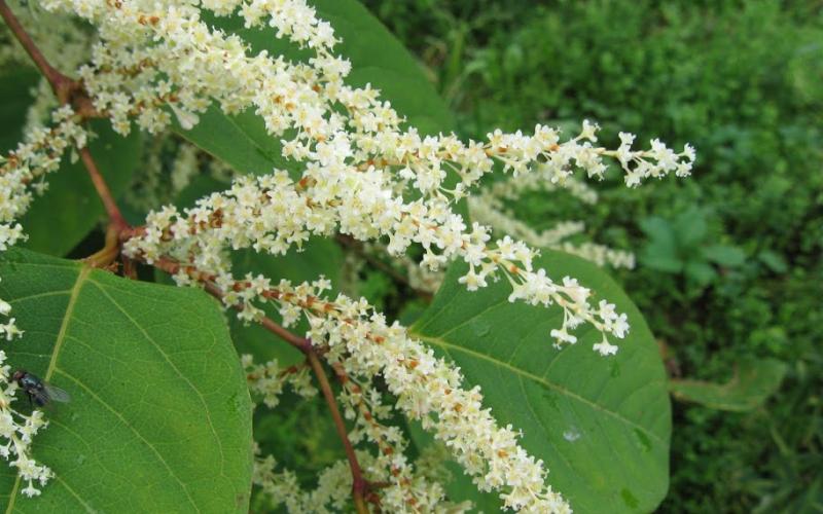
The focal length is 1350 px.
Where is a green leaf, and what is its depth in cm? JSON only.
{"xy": [79, 192], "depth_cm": 31.1}
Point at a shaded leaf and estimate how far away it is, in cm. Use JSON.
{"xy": [737, 388], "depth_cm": 45.2}
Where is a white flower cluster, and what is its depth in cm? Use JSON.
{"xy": [549, 235], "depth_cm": 37.1}
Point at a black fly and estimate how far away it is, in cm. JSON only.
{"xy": [39, 389], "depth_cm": 21.4}
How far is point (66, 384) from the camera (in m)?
0.22
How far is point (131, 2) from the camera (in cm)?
23.1
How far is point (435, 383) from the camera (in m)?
0.23
